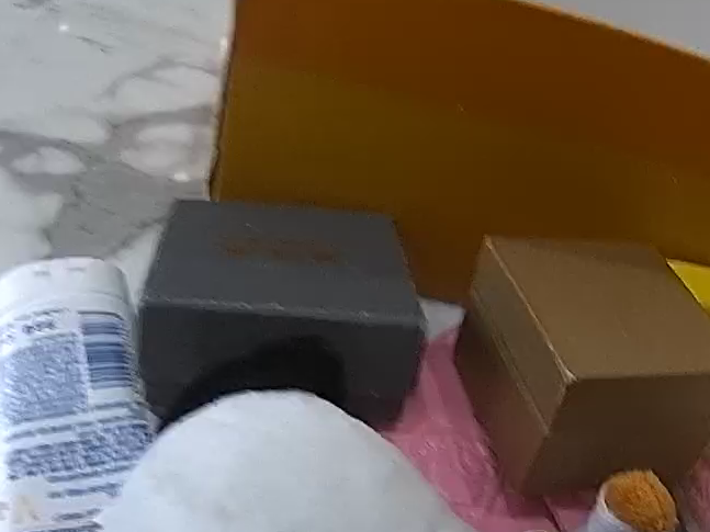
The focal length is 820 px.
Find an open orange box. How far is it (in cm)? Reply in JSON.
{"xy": [571, 99], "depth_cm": 22.0}
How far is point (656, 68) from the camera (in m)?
0.21
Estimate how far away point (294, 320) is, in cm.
20.4
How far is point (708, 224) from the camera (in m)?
0.24
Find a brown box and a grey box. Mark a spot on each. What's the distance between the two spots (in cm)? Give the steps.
Brown box: pixel (593, 351), depth ≈ 18.3 cm
Grey box: pixel (280, 285), depth ≈ 21.3 cm
Difference in the image plane ≈ 7.5 cm
Depth difference = 21.3 − 18.3 = 3.0 cm
Total distance = √(difference in the image plane² + depth difference²) = √(7.5² + 3.0²) = 8.1 cm
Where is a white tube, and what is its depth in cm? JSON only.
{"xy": [66, 406], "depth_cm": 21.4}
